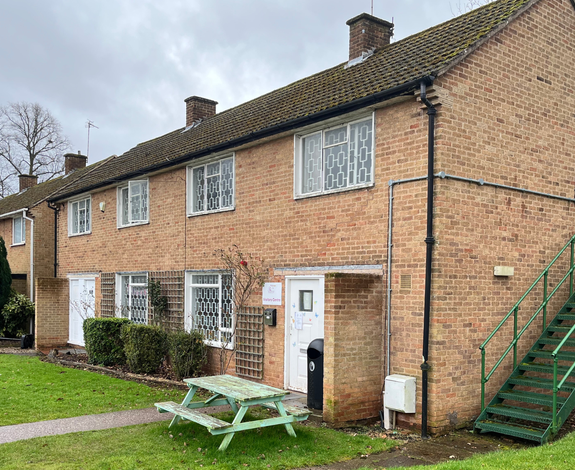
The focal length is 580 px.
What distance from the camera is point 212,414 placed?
8588mm

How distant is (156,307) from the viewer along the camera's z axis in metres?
14.1

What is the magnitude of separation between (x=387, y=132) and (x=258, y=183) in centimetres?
335

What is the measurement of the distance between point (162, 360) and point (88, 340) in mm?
2699

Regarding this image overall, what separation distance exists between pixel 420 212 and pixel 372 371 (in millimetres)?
2433

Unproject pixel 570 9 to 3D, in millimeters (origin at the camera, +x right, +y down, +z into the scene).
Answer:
(4960, -3946, 10140)

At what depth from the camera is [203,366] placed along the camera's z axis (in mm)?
12620

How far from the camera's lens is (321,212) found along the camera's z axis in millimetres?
9889

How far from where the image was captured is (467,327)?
8.23 metres

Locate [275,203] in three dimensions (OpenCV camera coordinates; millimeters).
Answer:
(-232, -602, 10936)

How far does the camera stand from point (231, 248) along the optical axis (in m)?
12.0

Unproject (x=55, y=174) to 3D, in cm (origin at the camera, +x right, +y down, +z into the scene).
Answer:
(-1654, -431, 4122)

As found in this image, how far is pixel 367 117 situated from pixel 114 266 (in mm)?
9983

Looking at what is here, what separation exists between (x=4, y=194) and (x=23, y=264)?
19.1 m

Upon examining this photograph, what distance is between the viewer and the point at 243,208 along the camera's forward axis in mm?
11788

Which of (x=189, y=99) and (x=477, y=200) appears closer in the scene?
(x=477, y=200)

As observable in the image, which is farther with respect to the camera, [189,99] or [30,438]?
[189,99]

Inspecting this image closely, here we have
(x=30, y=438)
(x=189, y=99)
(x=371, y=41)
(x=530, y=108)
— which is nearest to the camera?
(x=30, y=438)

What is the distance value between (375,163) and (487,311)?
2.75m

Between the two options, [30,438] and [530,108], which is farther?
[530,108]

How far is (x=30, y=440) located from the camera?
7.41m

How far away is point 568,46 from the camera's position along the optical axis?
10.2 m

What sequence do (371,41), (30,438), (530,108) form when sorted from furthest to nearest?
(371,41), (530,108), (30,438)
